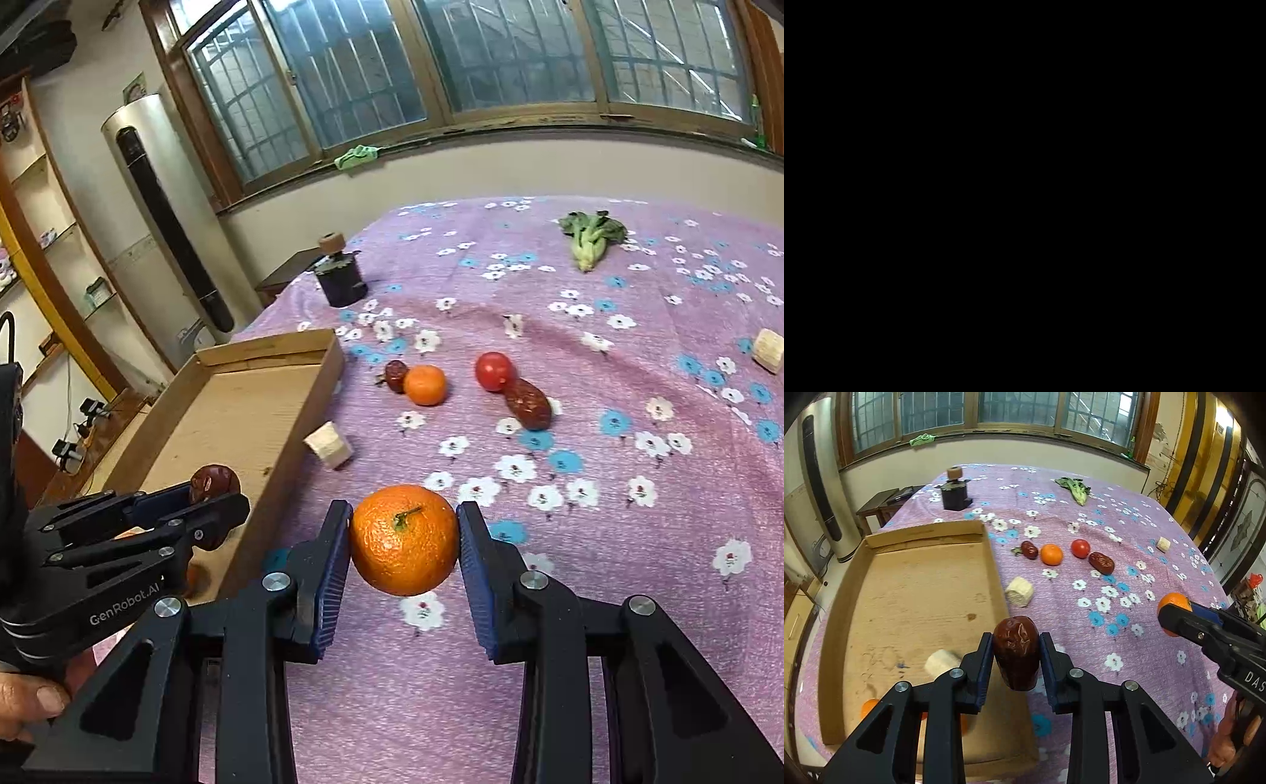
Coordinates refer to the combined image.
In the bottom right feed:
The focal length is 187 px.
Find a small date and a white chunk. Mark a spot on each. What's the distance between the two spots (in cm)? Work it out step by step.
Small date: at (1029, 549), depth: about 26.4 cm
White chunk: at (1020, 591), depth: about 19.9 cm
Offset across the image: about 6.2 cm
Depth offset = 26.4 - 19.9 = 6.5 cm
Total distance = sqrt(offset across the image^2 + depth offset^2) = sqrt(6.2^2 + 6.5^2) = 9.0 cm
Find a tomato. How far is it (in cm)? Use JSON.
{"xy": [1080, 548], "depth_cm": 27.0}
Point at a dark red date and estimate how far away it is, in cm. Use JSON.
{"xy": [1016, 651], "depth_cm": 10.2}
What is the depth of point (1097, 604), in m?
0.228
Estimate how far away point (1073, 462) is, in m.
1.056
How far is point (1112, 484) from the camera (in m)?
0.610
